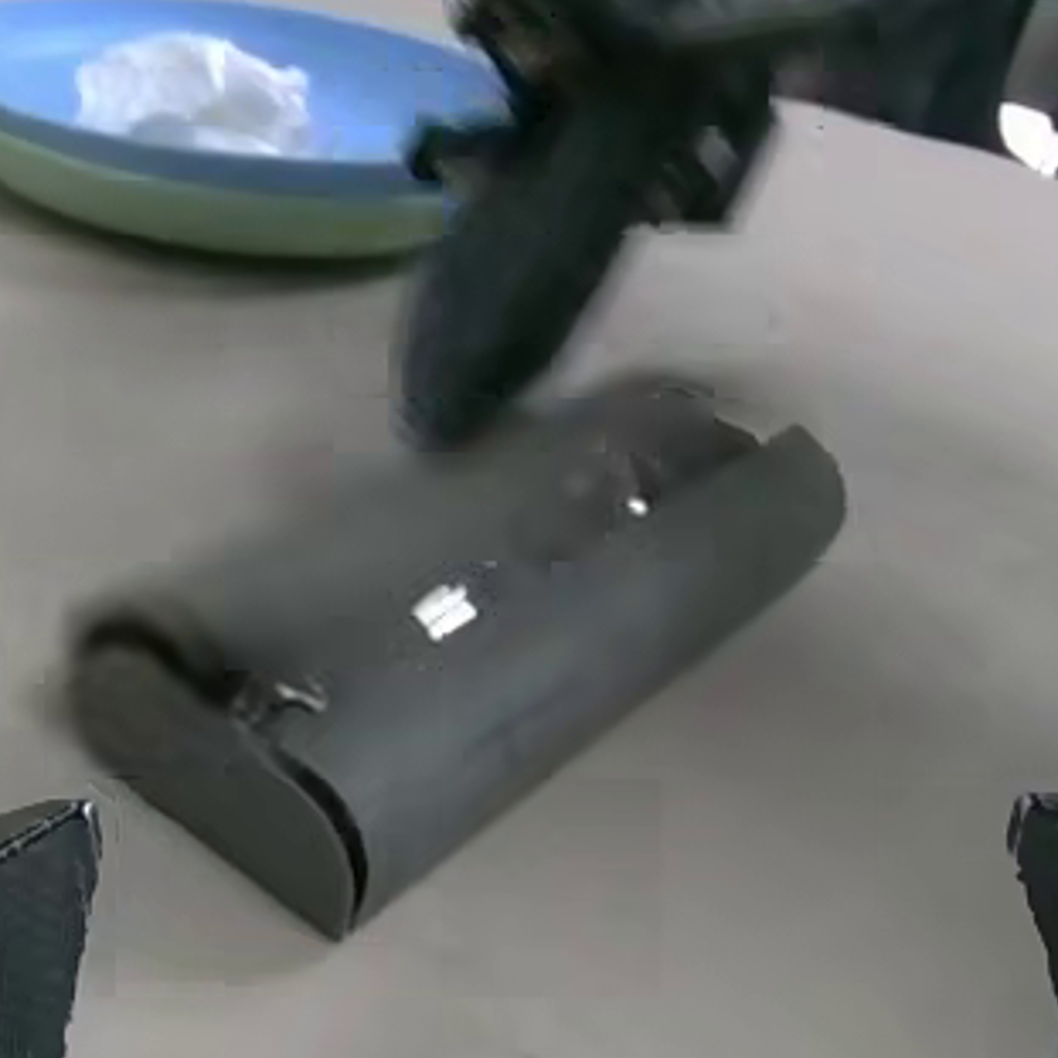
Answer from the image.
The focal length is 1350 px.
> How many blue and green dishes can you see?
Just one
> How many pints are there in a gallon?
There are eight pints in a gallon.
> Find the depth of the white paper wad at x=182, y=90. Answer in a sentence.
Seen from the camera, the white paper wad at x=182, y=90 lies at a depth of 347 mm.
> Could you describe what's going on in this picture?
A dark grey, rounded case-like object sits on a pale surface, with a dark robotic gripper reaching in from above it. Behind it is a blue and green dish holding something white and crumpled, and two dark gripper tips show at the lower left and right edges. The view is somewhat blurry.
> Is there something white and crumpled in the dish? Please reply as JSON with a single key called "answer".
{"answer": "yes"}
